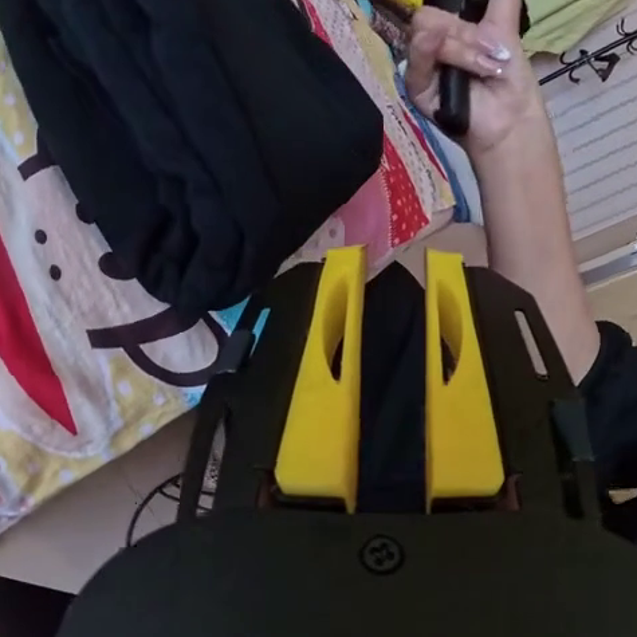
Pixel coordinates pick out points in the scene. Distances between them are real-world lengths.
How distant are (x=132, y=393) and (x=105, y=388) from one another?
0.054 feet

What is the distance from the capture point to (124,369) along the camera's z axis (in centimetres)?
19.5

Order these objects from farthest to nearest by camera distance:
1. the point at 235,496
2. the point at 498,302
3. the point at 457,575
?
1. the point at 498,302
2. the point at 235,496
3. the point at 457,575

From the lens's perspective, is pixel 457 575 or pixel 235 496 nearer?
pixel 457 575

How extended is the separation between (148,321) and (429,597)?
196mm

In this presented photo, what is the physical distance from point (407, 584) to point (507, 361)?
5.3 cm

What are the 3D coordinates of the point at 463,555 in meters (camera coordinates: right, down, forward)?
(0.019, 0.036, 0.048)

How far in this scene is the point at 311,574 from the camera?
0.165 ft

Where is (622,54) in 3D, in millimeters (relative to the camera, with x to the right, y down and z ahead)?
(1511, -1328, 1172)

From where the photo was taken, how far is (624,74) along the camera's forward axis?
1233mm

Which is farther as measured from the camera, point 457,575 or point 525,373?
point 525,373

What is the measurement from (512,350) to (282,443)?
0.182 feet

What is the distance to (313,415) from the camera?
78 millimetres

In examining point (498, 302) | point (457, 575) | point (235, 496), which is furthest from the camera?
point (498, 302)

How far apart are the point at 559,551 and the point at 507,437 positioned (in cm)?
2.6

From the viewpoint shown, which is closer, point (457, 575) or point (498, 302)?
point (457, 575)

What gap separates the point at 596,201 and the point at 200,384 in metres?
2.280

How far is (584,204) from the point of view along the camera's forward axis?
1.719m

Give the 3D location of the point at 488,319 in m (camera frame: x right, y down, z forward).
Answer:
(0.043, 0.001, 0.089)

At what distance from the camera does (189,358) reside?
225 mm

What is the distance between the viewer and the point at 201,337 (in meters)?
0.231

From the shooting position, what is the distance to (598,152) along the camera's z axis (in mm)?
1530

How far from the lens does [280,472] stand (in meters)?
0.070
